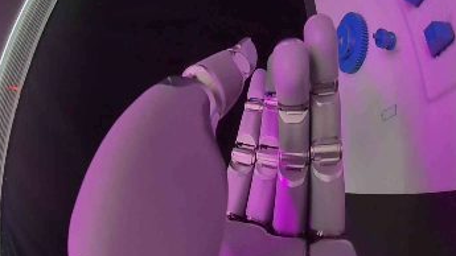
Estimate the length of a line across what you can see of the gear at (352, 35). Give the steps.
Real span: about 5.8 cm
Edges: (352, 12), (352, 73)
Span in the image = 73 - 12 = 61 px
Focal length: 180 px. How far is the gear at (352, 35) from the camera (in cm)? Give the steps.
Distance from the camera = focal length * real span / span in the image = 180 * 5.8 / 61 = 17.1 cm
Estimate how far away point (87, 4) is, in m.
0.922
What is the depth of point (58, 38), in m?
0.902
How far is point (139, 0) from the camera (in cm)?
81.2
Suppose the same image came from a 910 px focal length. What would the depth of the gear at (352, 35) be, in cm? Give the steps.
Distance from the camera = focal length * real span / span in the image = 910 * 5.8 / 61 = 86.5 cm
